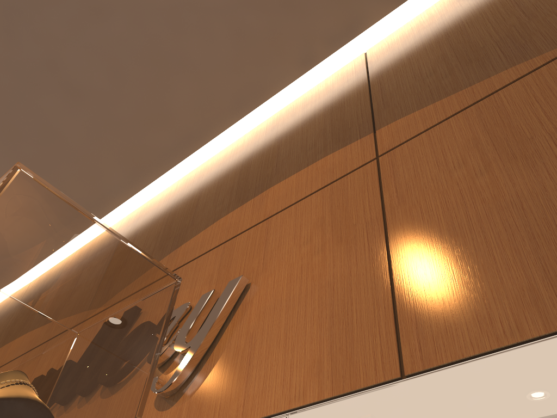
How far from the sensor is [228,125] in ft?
7.68

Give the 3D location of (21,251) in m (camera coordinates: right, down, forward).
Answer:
(-0.42, 0.07, 0.79)

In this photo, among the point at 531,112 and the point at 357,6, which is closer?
the point at 531,112

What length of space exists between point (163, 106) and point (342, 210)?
3.97ft

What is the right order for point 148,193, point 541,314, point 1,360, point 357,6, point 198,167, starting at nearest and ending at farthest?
1. point 1,360
2. point 541,314
3. point 357,6
4. point 198,167
5. point 148,193

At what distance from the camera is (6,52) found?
2.17 m

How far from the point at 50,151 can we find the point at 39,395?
209 centimetres

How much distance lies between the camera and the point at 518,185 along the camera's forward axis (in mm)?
1090

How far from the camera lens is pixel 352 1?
190cm

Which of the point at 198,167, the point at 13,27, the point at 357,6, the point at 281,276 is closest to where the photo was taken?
the point at 281,276

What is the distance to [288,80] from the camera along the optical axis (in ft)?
7.07

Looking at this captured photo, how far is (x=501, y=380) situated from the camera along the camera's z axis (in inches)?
33.6

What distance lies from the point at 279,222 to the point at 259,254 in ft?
0.44

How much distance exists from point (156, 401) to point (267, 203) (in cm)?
77

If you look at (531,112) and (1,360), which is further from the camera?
(531,112)

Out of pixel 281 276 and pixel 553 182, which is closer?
pixel 553 182

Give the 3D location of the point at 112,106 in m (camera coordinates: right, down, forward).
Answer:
(-0.80, -0.49, 2.32)

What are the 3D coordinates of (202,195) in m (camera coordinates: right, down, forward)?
(-0.36, -0.07, 2.30)

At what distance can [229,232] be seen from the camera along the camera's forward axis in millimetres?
1881

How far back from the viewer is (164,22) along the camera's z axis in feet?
6.62

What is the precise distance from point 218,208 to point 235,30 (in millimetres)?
751

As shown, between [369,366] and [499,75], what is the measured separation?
90cm

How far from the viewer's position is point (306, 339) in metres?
1.23
